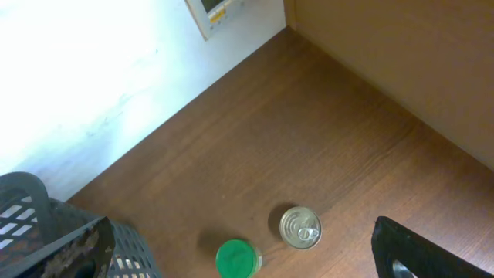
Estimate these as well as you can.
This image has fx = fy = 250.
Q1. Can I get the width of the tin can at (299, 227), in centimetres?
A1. Somewhere near 7.5 cm.

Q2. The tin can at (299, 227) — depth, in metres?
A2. 0.457 m, roughly.

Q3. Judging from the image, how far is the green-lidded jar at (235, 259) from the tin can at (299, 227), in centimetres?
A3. It comes to 13.1 cm.

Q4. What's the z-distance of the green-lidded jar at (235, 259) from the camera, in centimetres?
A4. The camera is 41.2 cm from the green-lidded jar at (235, 259).

